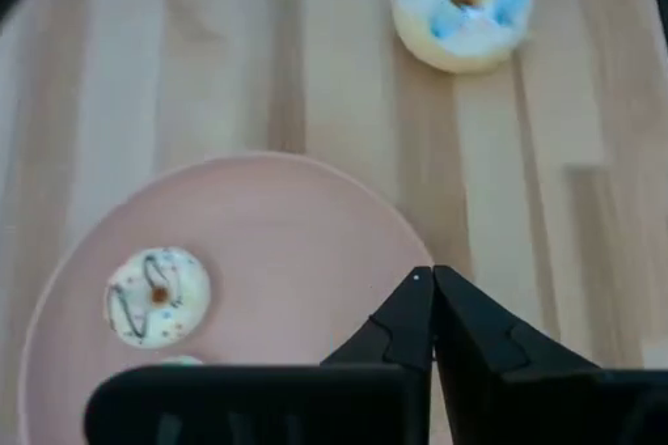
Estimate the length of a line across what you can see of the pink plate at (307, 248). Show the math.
Real span ≈ 18.1 cm
Opposite edges: (27, 342), (398, 214)
Span in the image = √((398 - 27)² + (342 - 214)²) = 392 px
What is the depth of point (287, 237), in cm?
22.4
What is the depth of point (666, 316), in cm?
23.2
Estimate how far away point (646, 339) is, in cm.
22.9
